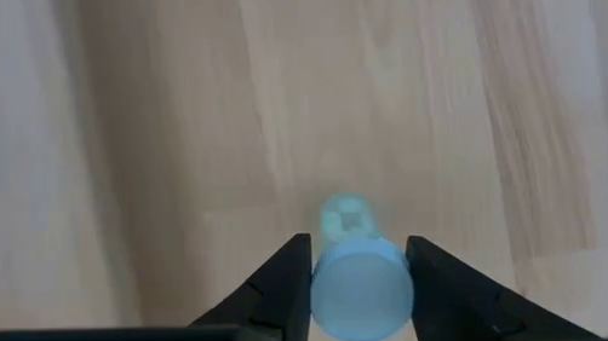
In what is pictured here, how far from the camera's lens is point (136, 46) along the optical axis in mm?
173

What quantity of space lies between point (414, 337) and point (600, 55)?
0.141 metres

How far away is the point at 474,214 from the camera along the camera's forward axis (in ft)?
0.529

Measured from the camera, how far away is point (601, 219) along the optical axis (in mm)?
156

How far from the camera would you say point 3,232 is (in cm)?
13.5

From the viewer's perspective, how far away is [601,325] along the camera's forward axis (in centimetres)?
15.8

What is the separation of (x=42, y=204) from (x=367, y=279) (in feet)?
0.362

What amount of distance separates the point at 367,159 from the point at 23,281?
0.433 ft

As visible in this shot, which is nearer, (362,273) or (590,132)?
(362,273)

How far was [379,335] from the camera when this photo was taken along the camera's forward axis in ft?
0.314

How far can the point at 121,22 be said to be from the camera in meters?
0.174

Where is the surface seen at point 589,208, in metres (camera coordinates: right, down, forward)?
(0.120, 0.016, 0.157)

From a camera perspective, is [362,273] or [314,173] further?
[314,173]

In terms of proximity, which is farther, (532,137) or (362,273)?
(532,137)

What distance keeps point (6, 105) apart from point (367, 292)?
130 mm

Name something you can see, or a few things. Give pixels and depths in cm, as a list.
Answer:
- pale green medicine bottle [360,287]: 9.4 cm

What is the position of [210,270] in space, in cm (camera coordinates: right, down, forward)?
(-4.1, 4.4, 17.3)

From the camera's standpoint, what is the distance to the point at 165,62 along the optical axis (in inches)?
6.78
